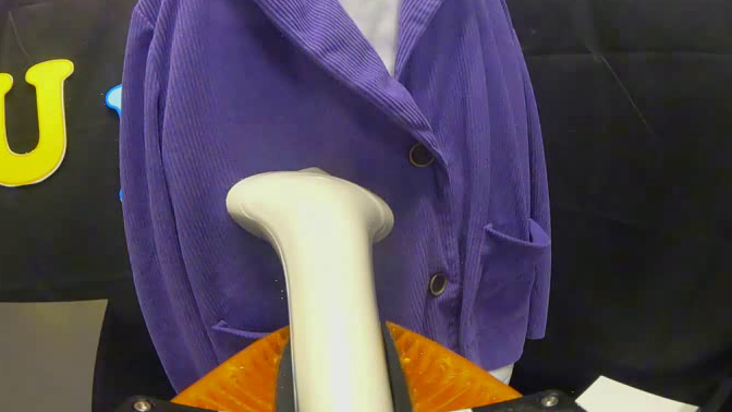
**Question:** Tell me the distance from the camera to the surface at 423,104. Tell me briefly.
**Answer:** About 10.6 inches from the camera.

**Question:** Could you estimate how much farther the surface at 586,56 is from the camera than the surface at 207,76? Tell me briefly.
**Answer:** Something like 14.7 inches.

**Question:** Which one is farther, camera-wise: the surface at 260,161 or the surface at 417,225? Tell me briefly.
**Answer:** That would be the surface at 417,225.

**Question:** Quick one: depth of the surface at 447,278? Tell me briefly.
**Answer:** Roughly 11.9 inches from the viewpoint.

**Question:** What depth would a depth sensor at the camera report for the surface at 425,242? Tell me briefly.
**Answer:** I'd say 11.1 inches.

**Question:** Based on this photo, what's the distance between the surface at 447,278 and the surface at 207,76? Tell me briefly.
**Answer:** Just about 10.4 inches.

